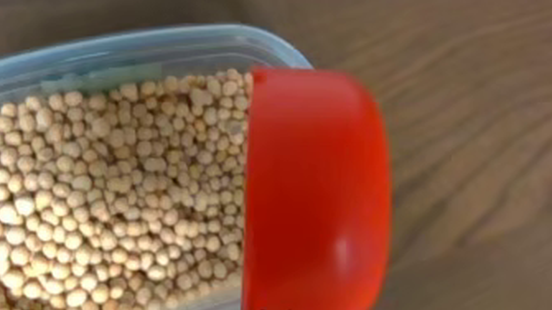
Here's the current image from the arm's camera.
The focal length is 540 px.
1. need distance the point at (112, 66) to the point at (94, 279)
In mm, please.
84 mm.
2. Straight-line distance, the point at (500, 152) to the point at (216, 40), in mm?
205 mm.
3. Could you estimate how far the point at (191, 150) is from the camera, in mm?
233 mm.
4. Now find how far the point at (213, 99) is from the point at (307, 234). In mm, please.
145 mm.
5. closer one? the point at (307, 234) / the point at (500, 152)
The point at (307, 234).
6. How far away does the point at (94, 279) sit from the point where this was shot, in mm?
199 mm.
